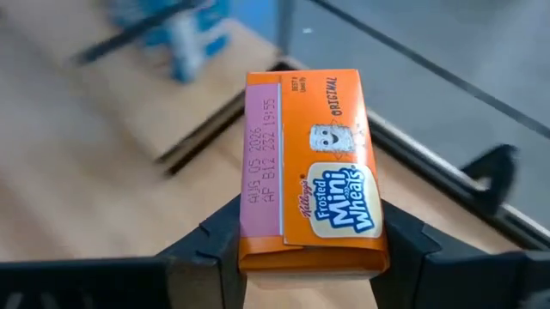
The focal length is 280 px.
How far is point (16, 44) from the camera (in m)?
0.401
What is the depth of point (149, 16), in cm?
25.5
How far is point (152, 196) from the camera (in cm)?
31.3
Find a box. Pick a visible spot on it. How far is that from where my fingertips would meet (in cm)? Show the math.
Where the fingertips would meet: at (306, 201), depth ≈ 10.9 cm
Box: at (312, 222), depth ≈ 7.7 cm
Forward = object depth - fingertip depth = 7.7 - 10.9 = -3.2 cm
Right of the fingertips ≈ -0.2 cm
Down from the fingertips ≈ 0.0 cm
Distance = √(forward² + right² + down²) = √((-3.2)² + (-0.2)² + 0.0²) = 3.2 cm
